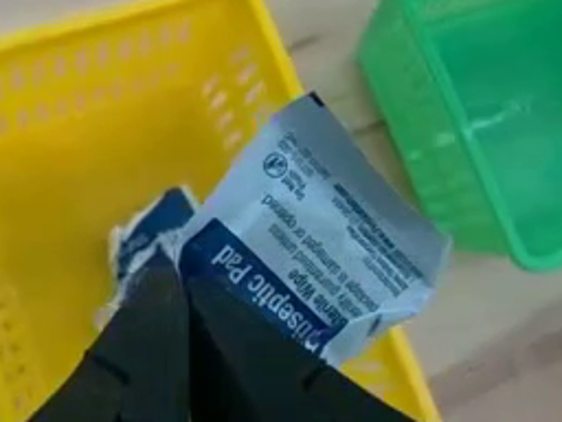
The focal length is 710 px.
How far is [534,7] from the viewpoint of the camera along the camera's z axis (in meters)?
0.332

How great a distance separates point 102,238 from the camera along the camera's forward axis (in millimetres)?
245

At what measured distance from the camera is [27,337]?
0.230m

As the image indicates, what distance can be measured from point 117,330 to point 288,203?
0.141 feet

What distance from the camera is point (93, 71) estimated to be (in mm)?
224

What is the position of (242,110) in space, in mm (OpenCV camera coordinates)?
(-14, -34, 245)

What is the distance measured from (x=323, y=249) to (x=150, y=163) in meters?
0.150

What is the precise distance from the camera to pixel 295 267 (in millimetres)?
117

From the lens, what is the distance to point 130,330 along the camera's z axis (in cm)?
8.2

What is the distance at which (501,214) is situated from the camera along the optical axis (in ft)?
0.786

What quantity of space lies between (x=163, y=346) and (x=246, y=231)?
0.130 feet

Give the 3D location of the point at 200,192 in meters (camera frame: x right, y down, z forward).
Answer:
(-0.030, -0.007, 0.261)

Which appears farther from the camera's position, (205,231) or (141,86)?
(141,86)

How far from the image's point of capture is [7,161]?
0.237m

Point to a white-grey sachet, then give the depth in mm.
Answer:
[317,227], 118 mm

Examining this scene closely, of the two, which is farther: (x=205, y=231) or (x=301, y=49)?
(x=301, y=49)

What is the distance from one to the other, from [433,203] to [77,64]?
0.142m

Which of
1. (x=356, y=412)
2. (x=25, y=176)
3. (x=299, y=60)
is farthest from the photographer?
(x=299, y=60)
